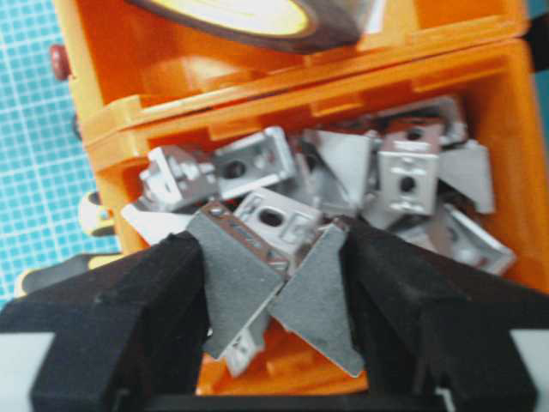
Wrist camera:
If you measured from the camera, would the point at (141, 334) or the corner brachets at (343, 180) be closer?
Looks like the point at (141, 334).
What's the extra depth of the point at (42, 18) beyond the point at (94, 84)?
Just about 23.4 cm.
How far does the camera sit from the point at (406, 253)?
Maybe 11.3 cm.
Please compute the straight-line distance between the corner brachets at (343, 180) and the point at (406, 253).
My estimate is 9.8 cm.
The point at (398, 218) is less than 43 cm from camera, true?
yes
So how far away from us is the container rack at (515, 154) in this picture?
Approximately 20.6 cm.
The point at (453, 144) is how far from the container rack at (515, 154)?
~2.7 cm
